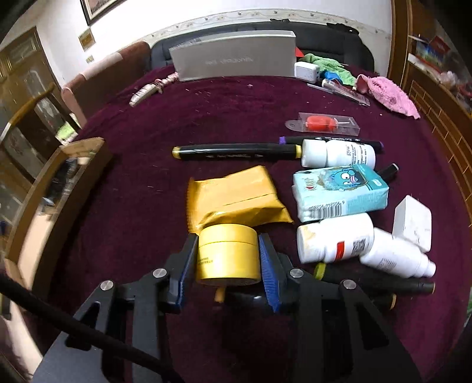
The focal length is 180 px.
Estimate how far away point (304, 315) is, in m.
0.048
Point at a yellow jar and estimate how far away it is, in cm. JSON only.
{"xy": [227, 255], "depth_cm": 9.3}
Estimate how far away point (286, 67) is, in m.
0.291
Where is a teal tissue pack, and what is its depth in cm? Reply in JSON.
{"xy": [339, 191], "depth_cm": 11.6}
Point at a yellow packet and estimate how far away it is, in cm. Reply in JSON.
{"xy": [236, 197], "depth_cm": 13.8}
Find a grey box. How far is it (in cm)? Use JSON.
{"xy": [236, 60], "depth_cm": 30.6}
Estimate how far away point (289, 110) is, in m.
0.240
